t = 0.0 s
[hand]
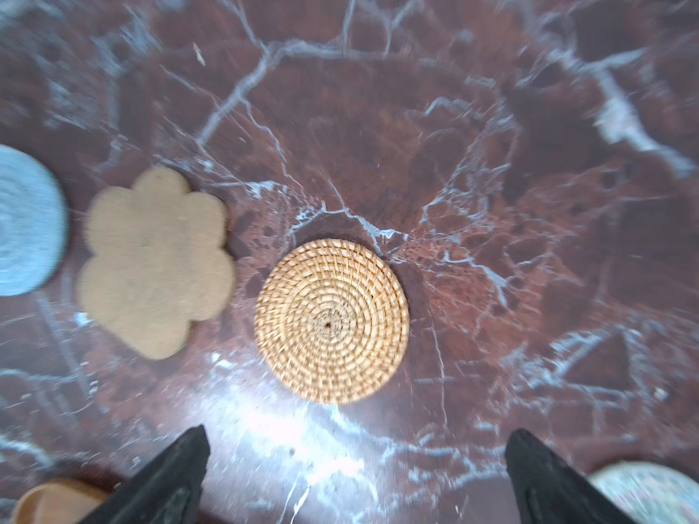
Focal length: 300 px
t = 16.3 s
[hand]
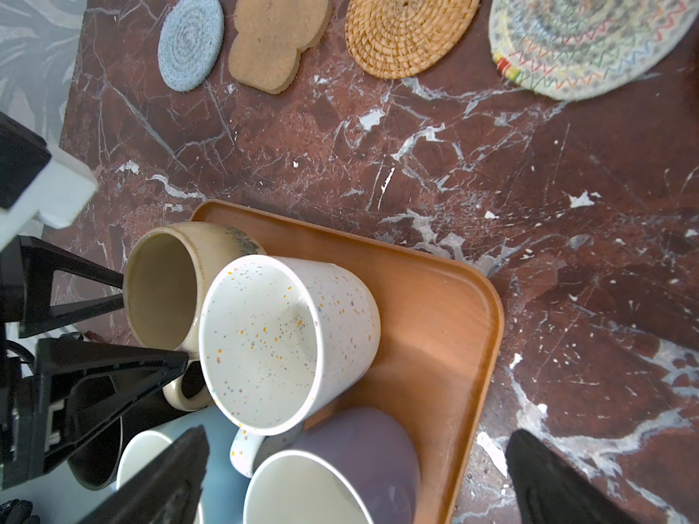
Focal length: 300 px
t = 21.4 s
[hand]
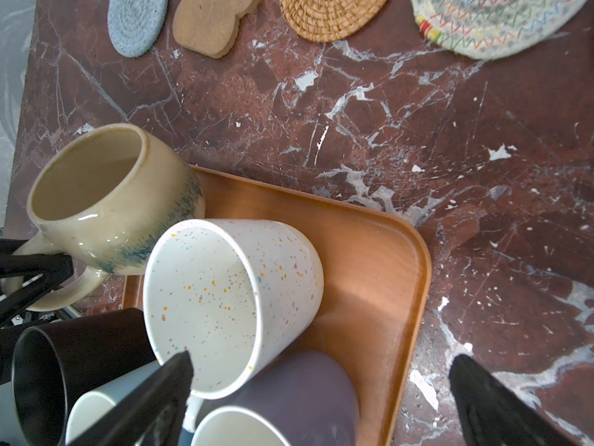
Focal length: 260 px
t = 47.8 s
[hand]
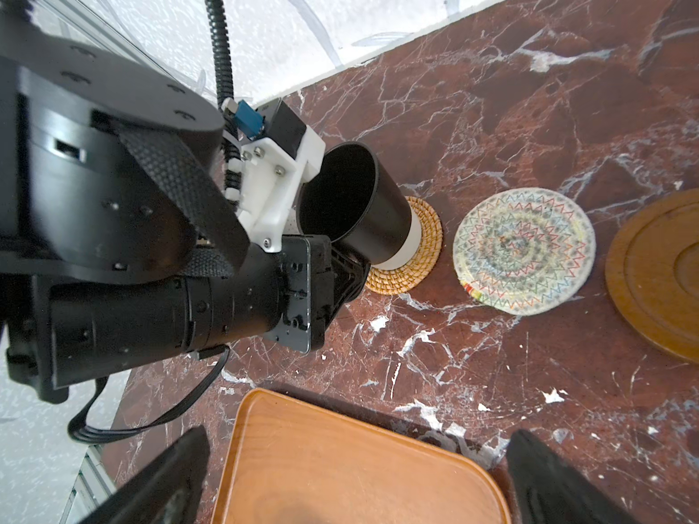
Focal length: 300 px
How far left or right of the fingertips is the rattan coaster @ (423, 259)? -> Looks like 0.074 m to the right.
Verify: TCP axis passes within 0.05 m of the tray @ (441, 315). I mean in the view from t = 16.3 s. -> No.
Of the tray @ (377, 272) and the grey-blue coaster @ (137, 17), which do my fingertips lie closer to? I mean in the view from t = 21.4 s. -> I'd say the tray.
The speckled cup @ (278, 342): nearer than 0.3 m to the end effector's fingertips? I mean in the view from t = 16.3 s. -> Yes.
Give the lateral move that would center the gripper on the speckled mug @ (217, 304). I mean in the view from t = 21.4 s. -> Just about 0.073 m to the left.
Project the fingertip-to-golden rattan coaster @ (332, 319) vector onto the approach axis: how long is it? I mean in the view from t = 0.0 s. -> About 0.110 m along the axis.
